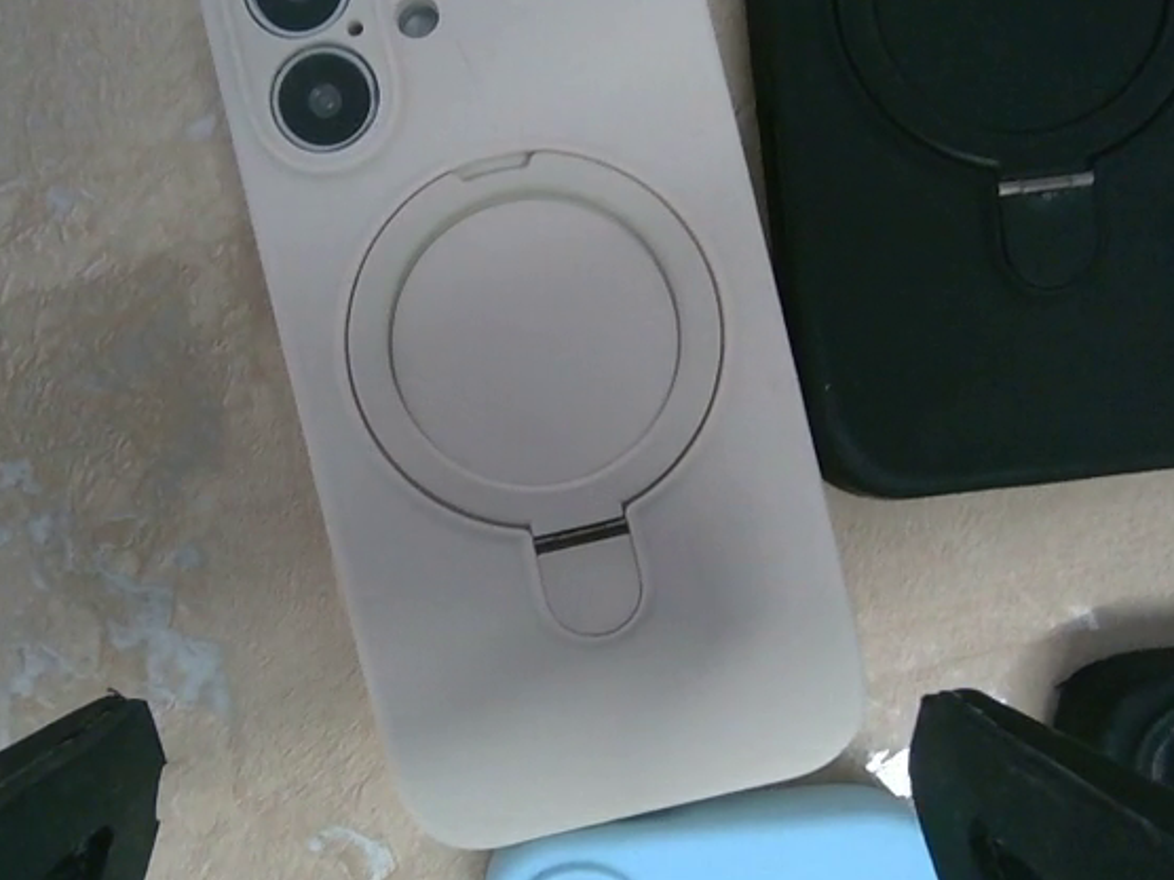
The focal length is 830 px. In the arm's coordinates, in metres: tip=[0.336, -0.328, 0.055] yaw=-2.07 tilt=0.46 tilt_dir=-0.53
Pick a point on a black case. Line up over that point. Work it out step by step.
Black case: at (976, 102)
Going straight down, the gripper lands at: (530, 670)
Gap right in the image ≈ 0.068 m
Gap up in the image ≈ 0.086 m
Image right, in the arm's axes = (cos(yaw), sin(yaw)) = (cos(-2.07), sin(-2.07)) = (-0.479, -0.878)
Image up, in the arm's axes = (-sin(yaw), cos(yaw)) = (0.878, -0.479)
Move = gap right × image right + gap up × image up = 0.068 × (-0.479, -0.878) + 0.086 × (0.878, -0.479) = (0.043, -0.101) m
Target = tip + move = (0.336, -0.328) + (0.043, -0.101) = (0.379, -0.429) m
Distance to move = √(0.043² + (-0.101)²) = 0.110 m
Lined up to begin with (within 0.02 m)? 0.110 ≥ 0.02, so no
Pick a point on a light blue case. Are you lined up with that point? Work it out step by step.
Light blue case: at (807, 868)
Going straight down, the gripper lands at: (530, 670)
Gap right in the image ≈ 0.043 m
Gap up in the image ≈ -0.032 m
Image right, in the arm's axes = (cos(yaw), sin(yaw)) = (cos(-2.07), sin(-2.07)) = (-0.479, -0.878)
Image up, in the arm's axes = (-sin(yaw), cos(yaw)) = (0.878, -0.479)
Move = gap right × image right + gap up × image up = 0.043 × (-0.479, -0.878) + (-0.032) × (0.878, -0.479) = (-0.049, -0.022) m
Target = tip + move = (0.336, -0.328) + (-0.049, -0.022) = (0.287, -0.350) m
Distance to move = √((-0.049)² + (-0.022)²) = 0.054 m
Lined up (within 0.02 m)? 0.054 ≥ 0.02, so no
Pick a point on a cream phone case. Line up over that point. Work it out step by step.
Cream phone case: at (484, 127)
Going straight down, the gripper lands at: (530, 670)
Gap right in the image ≈ -0.006 m
Gap up in the image ≈ 0.082 m
Image right, in the arm's axes = (cos(yaw), sin(yaw)) = (cos(-2.07), sin(-2.07)) = (-0.479, -0.878)
Image up, in the arm's axes = (-sin(yaw), cos(yaw)) = (0.878, -0.479)
Move = gap right × image right + gap up × image up = -0.006 × (-0.479, -0.878) + 0.082 × (0.878, -0.479) = (0.075, -0.034) m
Target = tip + move = (0.336, -0.328) + (0.075, -0.034) = (0.411, -0.362) m
Distance to move = √(0.075² + (-0.034)²) = 0.082 m
Lined up to begin with (within 0.02 m)? 0.082 ≥ 0.02, so no
